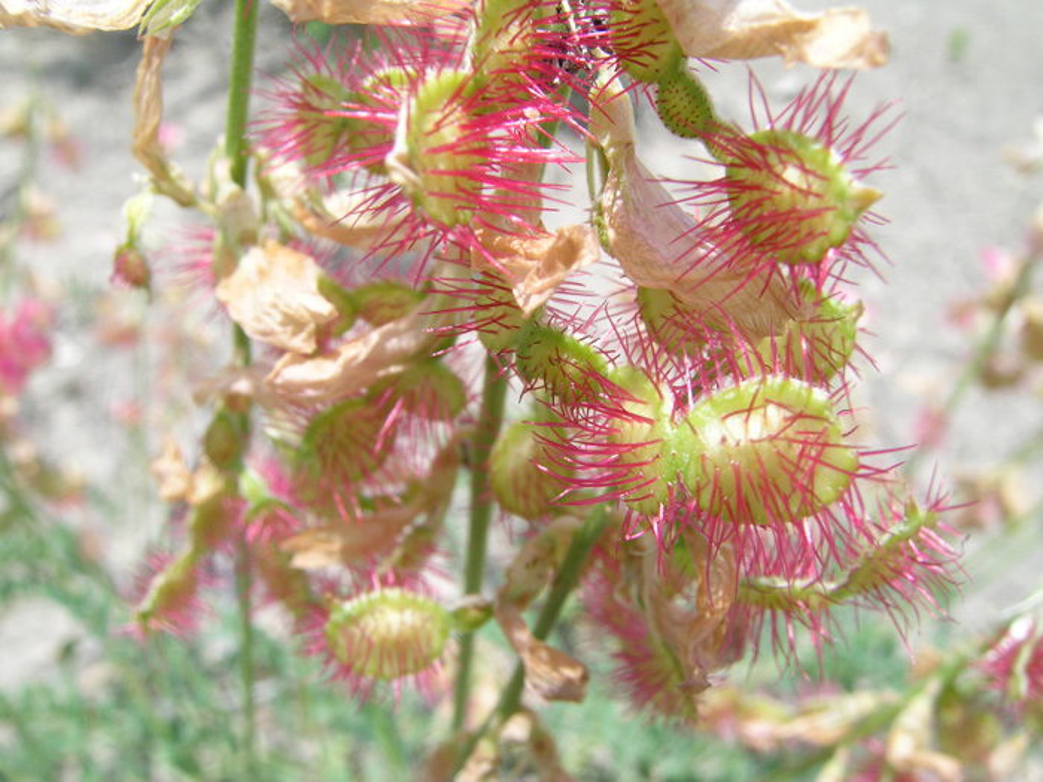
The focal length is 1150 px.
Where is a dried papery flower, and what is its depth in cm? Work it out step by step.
Location: (681, 243)
Opposite edges: (592, 121), (765, 335)
Size in the image = √((765 − 592)² + (335 − 121)²) = 275 px
Physical size ≈ 1.2 cm
Distance from the camera = focal length × physical size / size in the image = 1150 × 1.2 / 275 = 5.0 cm
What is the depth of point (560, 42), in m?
0.049
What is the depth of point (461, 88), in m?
0.046
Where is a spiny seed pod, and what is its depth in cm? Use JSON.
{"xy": [768, 452], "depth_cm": 4.5}
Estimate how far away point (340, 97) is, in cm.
5.9
